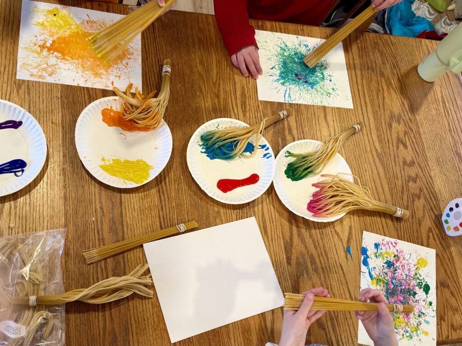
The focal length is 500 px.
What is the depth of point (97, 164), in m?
1.11
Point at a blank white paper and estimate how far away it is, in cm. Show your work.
Pixel: (213, 278)
Edges: (156, 290), (271, 264)
Apparent size = √((271 - 156)² + (290 - 264)²) = 118 px
Actual size ≈ 26.1 cm
Depth = focal length · actual size / apparent size = 500 · 26.1 / 118 = 110.6 cm
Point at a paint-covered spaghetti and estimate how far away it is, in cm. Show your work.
Pixel: (345, 198)
Edges: (313, 193), (408, 212)
Apparent size = √((408 - 313)² + (212 - 193)²) = 97 px
Actual size ≈ 24.0 cm
Depth = focal length · actual size / apparent size = 500 · 24.0 / 97 = 123.7 cm
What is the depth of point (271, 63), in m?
1.34
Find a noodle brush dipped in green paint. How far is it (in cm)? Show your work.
Pixel: (318, 156)
Edges: (287, 176), (362, 125)
Apparent size = √((362 - 287)² + (176 - 125)²) = 91 px
Actual size ≈ 22.8 cm
Depth = focal length · actual size / apparent size = 500 · 22.8 / 91 = 125.3 cm
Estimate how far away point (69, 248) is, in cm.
105.3
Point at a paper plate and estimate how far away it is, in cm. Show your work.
Pixel: (118, 144)
Edges: (75, 130), (168, 160)
Apparent size = √((168 - 75)² + (160 - 130)²) = 98 px
Actual size ≈ 22.0 cm
Depth = focal length · actual size / apparent size = 500 · 22.0 / 98 = 112.2 cm
